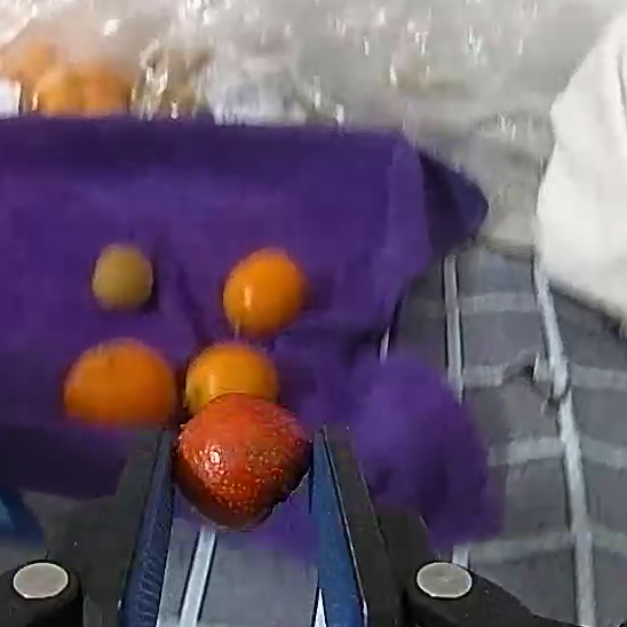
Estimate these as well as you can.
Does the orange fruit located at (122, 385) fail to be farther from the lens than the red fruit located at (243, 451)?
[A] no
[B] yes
[A] no

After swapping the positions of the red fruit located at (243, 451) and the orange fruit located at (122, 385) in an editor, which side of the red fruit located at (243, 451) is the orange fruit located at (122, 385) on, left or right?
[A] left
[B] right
[B] right

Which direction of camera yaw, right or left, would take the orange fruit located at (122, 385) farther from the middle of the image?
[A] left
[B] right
[B] right

